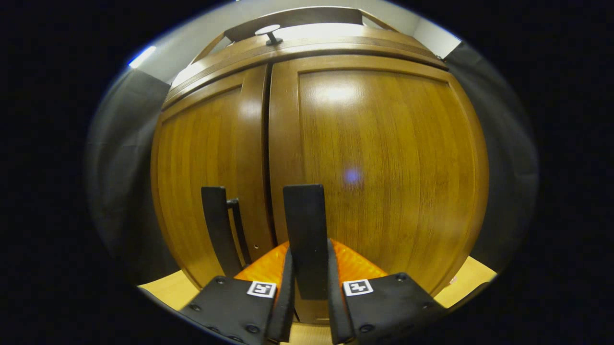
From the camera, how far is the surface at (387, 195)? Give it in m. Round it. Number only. 0.14
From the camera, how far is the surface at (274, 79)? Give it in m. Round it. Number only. 0.15
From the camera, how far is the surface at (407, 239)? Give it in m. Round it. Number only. 0.13
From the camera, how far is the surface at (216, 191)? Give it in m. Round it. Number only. 0.12
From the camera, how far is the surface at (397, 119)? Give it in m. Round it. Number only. 0.13
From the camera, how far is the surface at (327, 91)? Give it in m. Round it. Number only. 0.14
